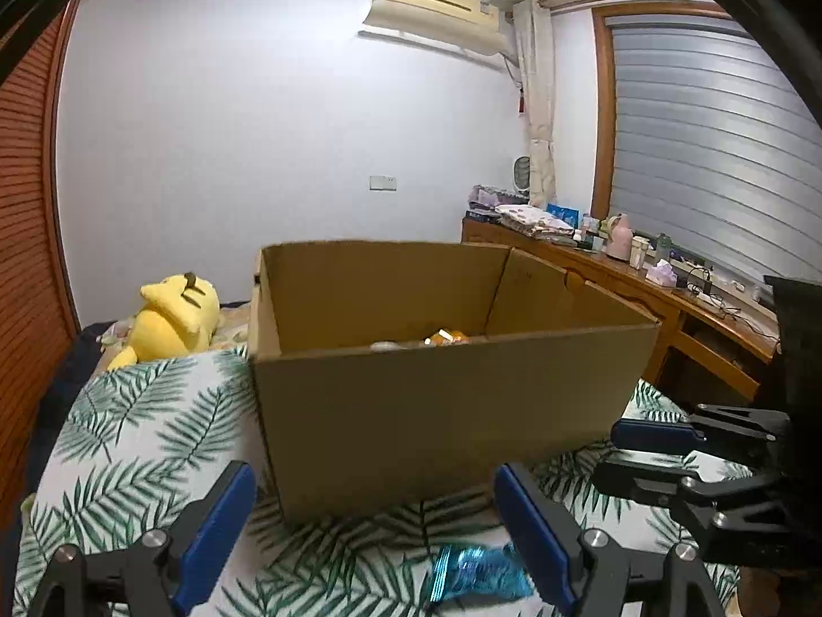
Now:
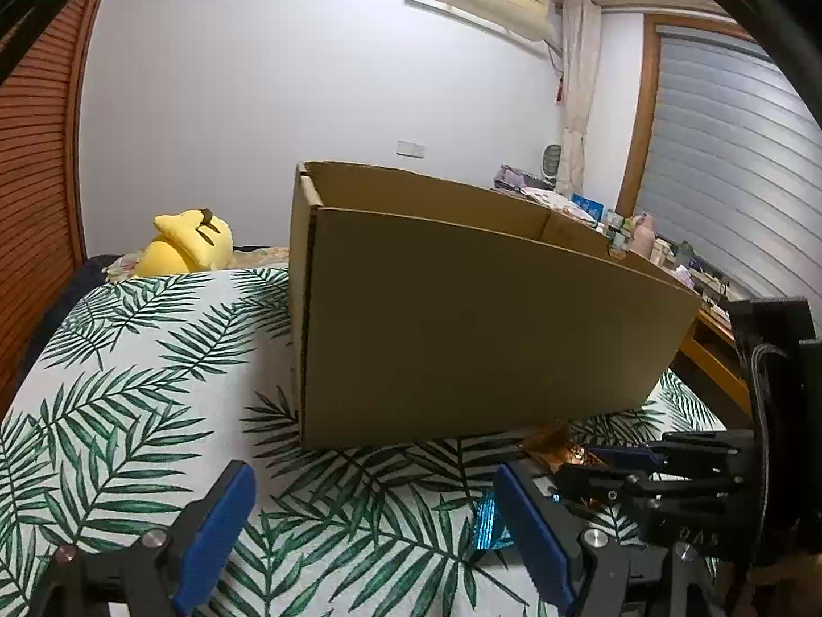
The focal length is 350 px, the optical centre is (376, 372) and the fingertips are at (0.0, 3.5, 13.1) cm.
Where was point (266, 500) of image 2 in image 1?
[259, 570]
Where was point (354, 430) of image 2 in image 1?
[326, 501]
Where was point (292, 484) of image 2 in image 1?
[279, 555]
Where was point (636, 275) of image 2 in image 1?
[584, 334]
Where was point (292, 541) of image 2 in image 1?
[281, 601]
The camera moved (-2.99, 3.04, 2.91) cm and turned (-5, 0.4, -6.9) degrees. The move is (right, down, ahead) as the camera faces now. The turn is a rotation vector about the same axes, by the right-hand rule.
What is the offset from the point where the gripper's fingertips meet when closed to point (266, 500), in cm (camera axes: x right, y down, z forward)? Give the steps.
In image 1: (259, 570)
Lens distortion: too large to triangulate
Estimated depth ≈ 15.1 cm
Right of the camera ≈ -5.2 cm
Down from the camera ≈ 6.0 cm
Offset = (right, down, depth) - fingertips = (-5.2, 6.0, 15.1) - (0.0, 3.5, 13.1) = (-5.2, 2.5, 2.0) cm
Between the fingers? no
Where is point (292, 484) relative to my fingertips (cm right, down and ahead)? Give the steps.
In image 1: (279, 555)
Lens distortion: too large to triangulate
Estimated depth ≈ 16.0 cm
Right of the camera ≈ -4.1 cm
Down from the camera ≈ 5.5 cm
Offset = (right, down, depth) - fingertips = (-4.1, 5.5, 16.0) - (0.0, 3.5, 13.1) = (-4.1, 2.0, 2.9) cm
Between the fingers? no
